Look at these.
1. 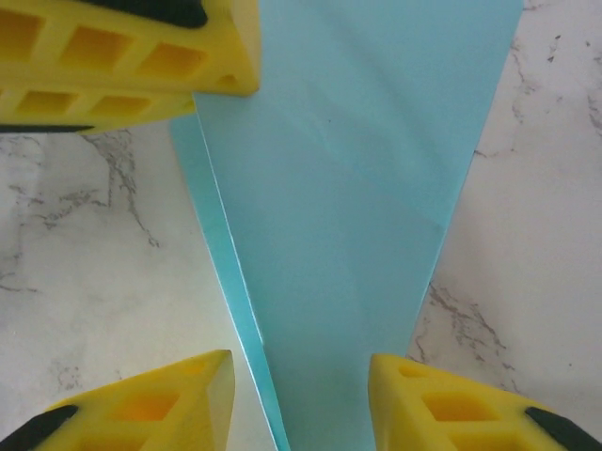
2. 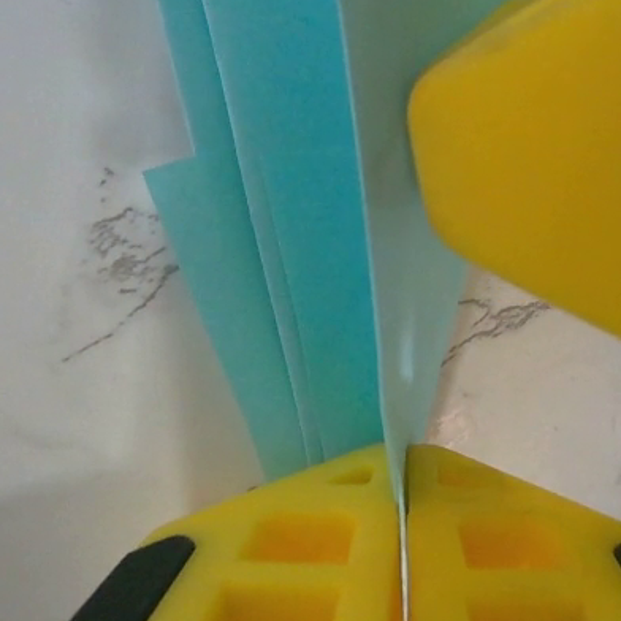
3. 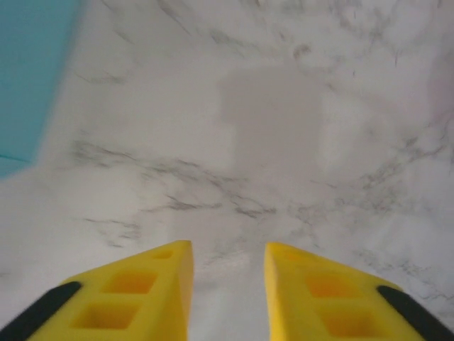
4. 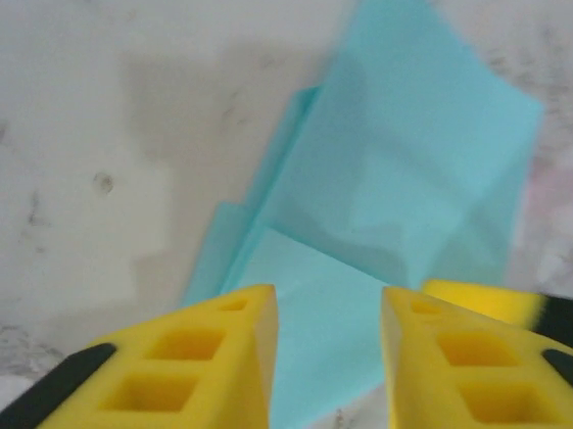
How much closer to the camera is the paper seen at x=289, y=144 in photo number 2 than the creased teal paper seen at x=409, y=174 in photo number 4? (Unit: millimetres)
87
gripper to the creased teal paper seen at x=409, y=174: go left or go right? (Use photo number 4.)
right
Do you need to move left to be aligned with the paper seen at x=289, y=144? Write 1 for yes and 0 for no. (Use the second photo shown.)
1
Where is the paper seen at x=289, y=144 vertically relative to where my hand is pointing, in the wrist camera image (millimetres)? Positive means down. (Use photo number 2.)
-49
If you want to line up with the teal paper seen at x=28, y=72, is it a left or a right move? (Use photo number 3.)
left
